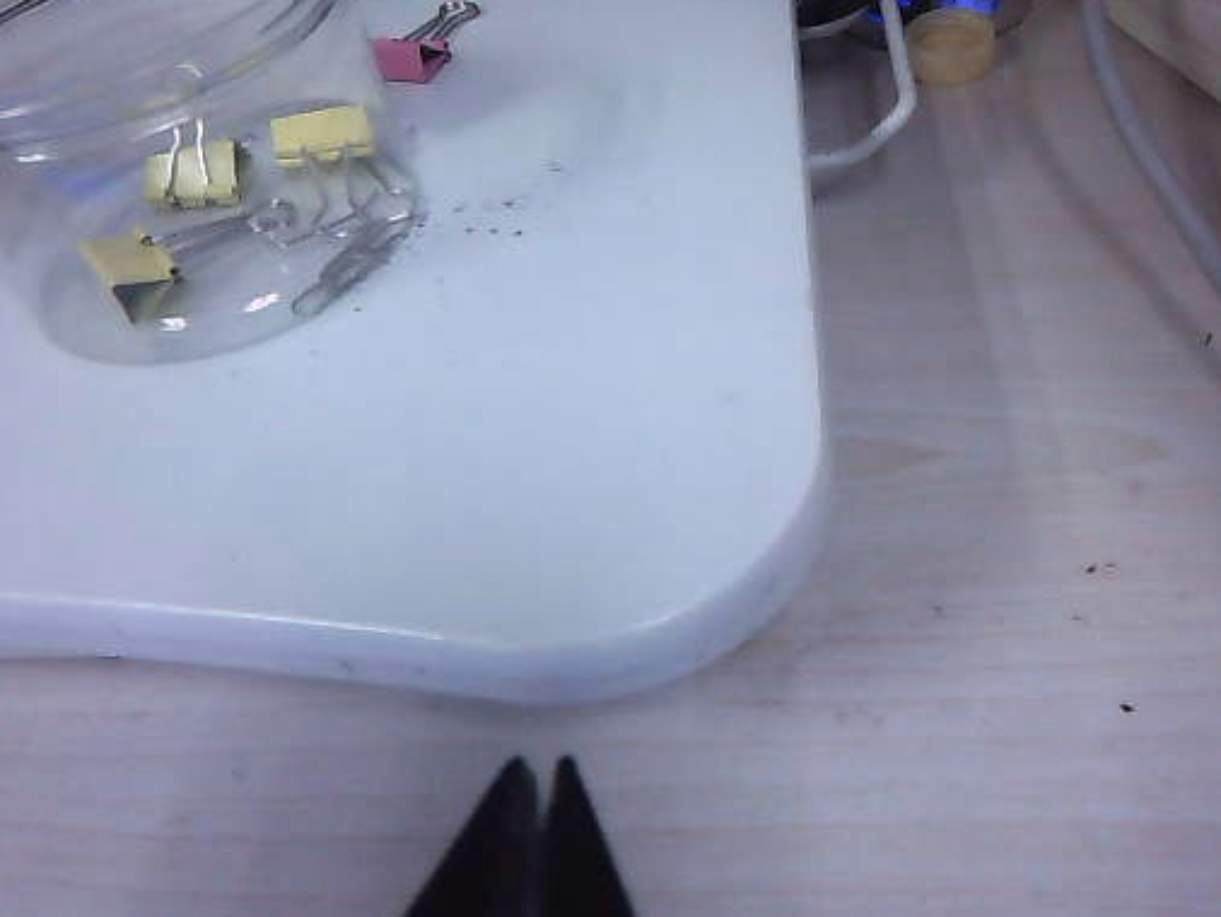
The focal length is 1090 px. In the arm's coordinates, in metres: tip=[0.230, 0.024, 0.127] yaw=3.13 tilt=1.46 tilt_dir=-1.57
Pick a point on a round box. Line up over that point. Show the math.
Round box: at (133, 112)
Where the gripper would land: below the image
Error right in the image ~ -0.100 m
Error up in the image ~ 0.152 m
Image right, in the arm's axes = (cos(yaw), sin(yaw)) = (cos(3.13), sin(3.13)) = (-1.000, 0.012)
Image up, in the arm's axes = (-sin(yaw), cos(yaw)) = (-0.012, -1.000)
Move = error right * image right + error up * image up = -0.100 * (-1.000, 0.012) + 0.152 * (-0.012, -1.000) = (0.098, -0.153) m
Target = tip + move = (0.230, 0.024) + (0.098, -0.153) = (0.328, -0.129) m
Distance to move = sqrt(0.098**2 + (-0.153)**2) = 0.182 m
Lined up before the move (within 0.02 m)? 0.182 >= 0.02, so no
